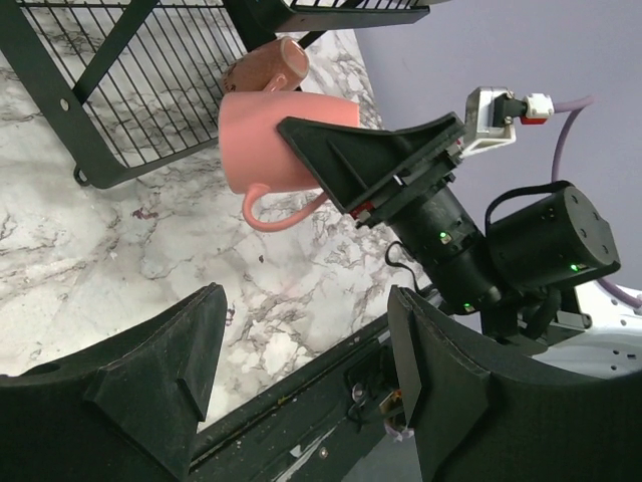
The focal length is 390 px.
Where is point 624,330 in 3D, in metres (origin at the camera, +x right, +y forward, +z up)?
(0.260, 0.337, -0.074)

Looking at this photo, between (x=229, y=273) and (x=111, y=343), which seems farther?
(x=229, y=273)

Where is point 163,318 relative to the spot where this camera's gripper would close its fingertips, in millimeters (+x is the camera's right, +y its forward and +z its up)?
(-37, -43, -1)

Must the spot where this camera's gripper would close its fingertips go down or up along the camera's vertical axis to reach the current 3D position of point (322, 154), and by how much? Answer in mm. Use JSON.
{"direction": "up", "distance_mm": 83}

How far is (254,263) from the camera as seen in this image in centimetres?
46.2

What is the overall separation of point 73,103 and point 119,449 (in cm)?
29.3

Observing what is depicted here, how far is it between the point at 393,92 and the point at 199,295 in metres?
0.82

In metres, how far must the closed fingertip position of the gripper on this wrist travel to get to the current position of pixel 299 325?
0.36

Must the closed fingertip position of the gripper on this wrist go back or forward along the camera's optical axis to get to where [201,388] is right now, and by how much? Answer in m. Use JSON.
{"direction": "back", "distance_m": 0.031}

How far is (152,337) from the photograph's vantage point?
9.2 centimetres

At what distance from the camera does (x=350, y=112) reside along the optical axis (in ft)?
0.96

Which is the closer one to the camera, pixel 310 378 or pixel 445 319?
pixel 445 319

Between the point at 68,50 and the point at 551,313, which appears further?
the point at 68,50

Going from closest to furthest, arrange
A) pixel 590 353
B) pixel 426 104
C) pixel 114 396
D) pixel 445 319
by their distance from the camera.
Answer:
pixel 114 396 → pixel 445 319 → pixel 590 353 → pixel 426 104

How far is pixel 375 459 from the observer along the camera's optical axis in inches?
21.42

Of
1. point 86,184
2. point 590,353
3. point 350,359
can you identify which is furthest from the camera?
point 350,359

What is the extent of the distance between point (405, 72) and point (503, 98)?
0.59 m

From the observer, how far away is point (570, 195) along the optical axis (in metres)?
0.26

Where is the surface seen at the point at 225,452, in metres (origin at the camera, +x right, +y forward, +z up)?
(-0.096, 0.376, -0.199)

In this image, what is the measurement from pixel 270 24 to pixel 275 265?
12.69 inches

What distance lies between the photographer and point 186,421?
0.344 feet

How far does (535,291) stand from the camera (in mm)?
294

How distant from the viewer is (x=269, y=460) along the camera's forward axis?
0.41m

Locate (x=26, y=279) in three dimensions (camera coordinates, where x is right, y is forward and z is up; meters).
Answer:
(-0.219, 0.286, -0.025)

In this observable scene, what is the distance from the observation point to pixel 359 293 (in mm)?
616

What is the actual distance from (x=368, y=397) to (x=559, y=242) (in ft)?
1.27

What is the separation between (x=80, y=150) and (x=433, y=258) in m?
0.29
